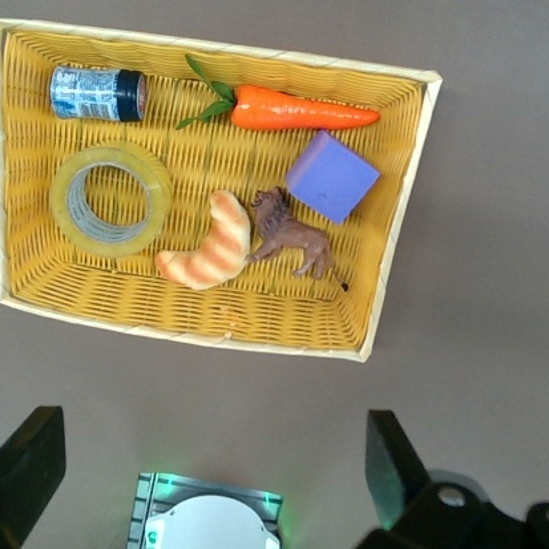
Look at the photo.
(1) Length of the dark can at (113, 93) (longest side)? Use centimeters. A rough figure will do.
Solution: Roughly 8 cm
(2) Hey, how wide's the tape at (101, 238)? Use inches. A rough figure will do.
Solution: Roughly 5 in
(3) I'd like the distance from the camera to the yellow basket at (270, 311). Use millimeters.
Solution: Roughly 561 mm
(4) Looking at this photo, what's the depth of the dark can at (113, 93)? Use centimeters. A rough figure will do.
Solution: Roughly 46 cm
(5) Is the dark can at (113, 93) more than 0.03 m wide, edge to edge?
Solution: Yes
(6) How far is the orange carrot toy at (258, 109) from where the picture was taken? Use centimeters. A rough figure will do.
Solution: Roughly 48 cm
